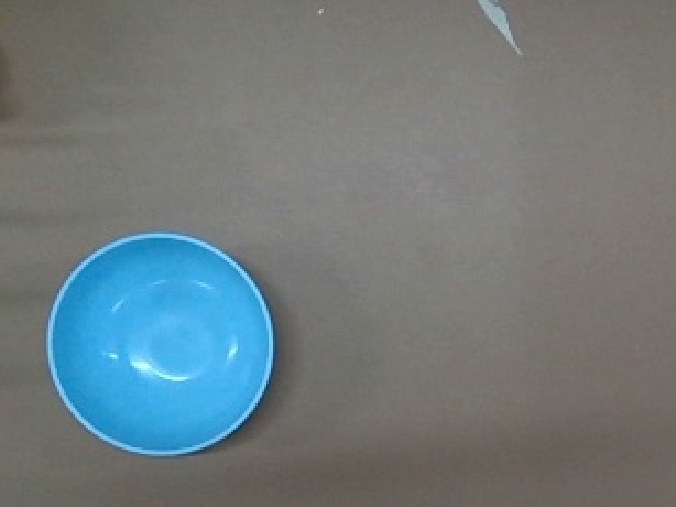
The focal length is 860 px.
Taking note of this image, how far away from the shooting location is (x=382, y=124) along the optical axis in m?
0.574

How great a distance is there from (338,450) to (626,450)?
0.645 ft

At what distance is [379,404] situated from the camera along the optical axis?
56.4 cm

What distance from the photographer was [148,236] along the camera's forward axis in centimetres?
53.5

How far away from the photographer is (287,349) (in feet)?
1.865

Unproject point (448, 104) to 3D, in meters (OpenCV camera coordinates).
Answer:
(0.074, -0.098, 0.573)

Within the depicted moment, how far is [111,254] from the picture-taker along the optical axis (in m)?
0.541

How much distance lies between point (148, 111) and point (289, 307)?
156 millimetres

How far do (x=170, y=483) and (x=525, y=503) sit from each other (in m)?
0.238

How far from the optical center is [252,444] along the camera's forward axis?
22.28 inches

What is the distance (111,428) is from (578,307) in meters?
0.313

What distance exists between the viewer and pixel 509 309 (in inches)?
22.23

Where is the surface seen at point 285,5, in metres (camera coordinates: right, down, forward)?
(-0.033, -0.160, 0.580)

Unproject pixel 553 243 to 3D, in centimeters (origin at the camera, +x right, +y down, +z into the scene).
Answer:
(14.5, -0.7, 56.6)

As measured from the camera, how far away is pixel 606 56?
0.572 m

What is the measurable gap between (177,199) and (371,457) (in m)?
0.212

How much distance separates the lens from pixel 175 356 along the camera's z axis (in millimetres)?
564

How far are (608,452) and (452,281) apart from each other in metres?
0.159
